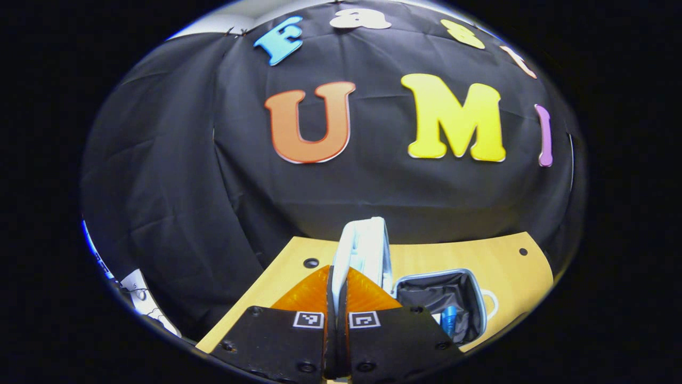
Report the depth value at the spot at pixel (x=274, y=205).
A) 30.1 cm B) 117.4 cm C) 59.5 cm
C
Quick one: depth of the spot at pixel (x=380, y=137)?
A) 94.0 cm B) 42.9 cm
B
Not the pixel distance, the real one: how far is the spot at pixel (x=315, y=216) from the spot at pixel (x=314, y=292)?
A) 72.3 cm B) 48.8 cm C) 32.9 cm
B
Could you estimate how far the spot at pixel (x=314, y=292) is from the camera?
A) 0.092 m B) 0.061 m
A
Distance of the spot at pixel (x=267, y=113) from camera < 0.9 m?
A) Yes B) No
A
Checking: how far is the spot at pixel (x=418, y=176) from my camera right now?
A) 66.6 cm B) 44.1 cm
B
